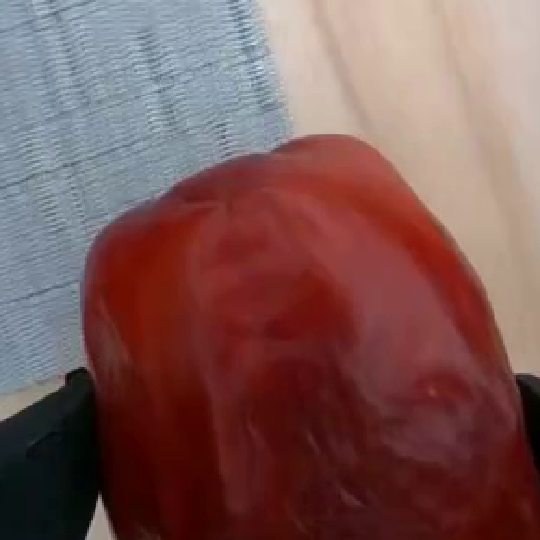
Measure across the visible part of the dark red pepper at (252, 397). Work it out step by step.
True span ≈ 6.1 cm
Edge pixels: (99, 416), (508, 366)
Apparent span = √((508 - 99)² + (416 - 366)²) = 412 px
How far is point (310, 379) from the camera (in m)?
0.079
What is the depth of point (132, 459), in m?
0.086
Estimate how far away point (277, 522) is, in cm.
7.9
